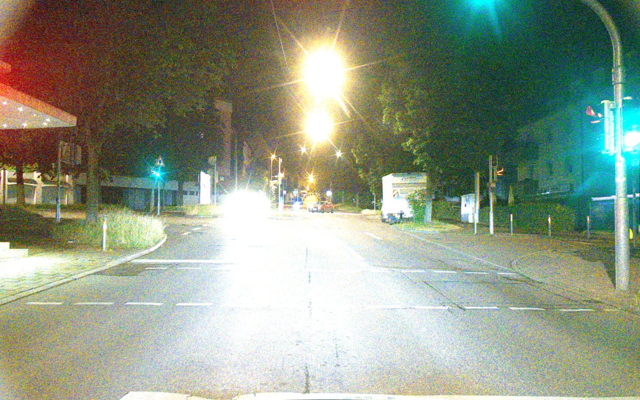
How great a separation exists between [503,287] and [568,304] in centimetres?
153

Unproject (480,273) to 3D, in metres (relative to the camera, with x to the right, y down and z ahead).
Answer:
(3.35, 1.58, 11.60)

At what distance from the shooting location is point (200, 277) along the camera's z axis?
10435 mm

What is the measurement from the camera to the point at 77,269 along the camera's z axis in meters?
11.1

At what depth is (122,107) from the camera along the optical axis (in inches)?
785

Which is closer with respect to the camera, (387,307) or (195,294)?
(387,307)

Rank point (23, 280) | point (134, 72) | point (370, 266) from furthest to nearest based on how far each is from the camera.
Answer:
point (134, 72)
point (370, 266)
point (23, 280)

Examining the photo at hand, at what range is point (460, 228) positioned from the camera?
27.2 metres

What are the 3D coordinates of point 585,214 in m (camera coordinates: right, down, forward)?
(18.47, 1.21, 38.14)

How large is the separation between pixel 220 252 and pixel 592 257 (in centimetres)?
988

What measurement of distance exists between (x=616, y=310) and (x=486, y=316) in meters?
2.05

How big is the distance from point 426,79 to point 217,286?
66.2 feet

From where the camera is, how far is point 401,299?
839cm

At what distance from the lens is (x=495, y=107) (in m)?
26.3

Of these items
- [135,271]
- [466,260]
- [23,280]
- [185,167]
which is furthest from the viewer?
[185,167]

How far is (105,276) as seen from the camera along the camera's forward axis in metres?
10.8

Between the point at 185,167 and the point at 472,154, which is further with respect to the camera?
the point at 185,167

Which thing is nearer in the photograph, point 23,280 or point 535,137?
point 23,280

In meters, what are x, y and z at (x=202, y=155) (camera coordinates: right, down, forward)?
(-11.18, -3.61, 48.97)

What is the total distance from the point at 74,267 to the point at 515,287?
28.7ft

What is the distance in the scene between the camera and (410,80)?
30.9m

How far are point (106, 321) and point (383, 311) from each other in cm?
363

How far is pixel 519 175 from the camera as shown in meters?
48.6
